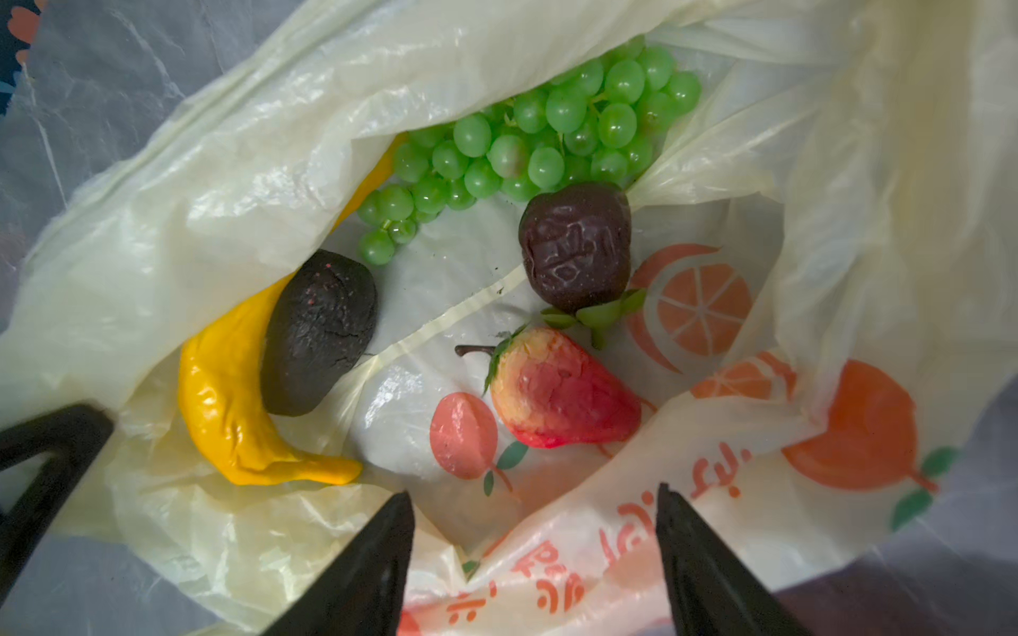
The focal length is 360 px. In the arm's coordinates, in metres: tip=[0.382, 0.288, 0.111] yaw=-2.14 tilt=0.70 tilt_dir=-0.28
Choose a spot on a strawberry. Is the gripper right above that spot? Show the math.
Strawberry: pixel (560, 400)
Going straight down, the gripper lands at: (569, 450)
Gap right in the picture ≈ 0.003 m
Gap up in the picture ≈ 0.025 m
Picture right, in the arm's axes = (cos(yaw), sin(yaw)) = (cos(-2.14), sin(-2.14)) = (-0.539, -0.842)
Picture up, in the arm's axes = (-sin(yaw), cos(yaw)) = (0.842, -0.539)
Move = gap right × picture right + gap up × picture up = 0.003 × (-0.539, -0.842) + 0.025 × (0.842, -0.539) = (0.019, -0.016) m
Goal = tip + move = (0.382, 0.288) + (0.019, -0.016) = (0.401, 0.272) m
Length of the move = √(0.019² + (-0.016)²) = 0.025 m
Lined up (within 0.02 m)? 0.025 ≥ 0.02, so no
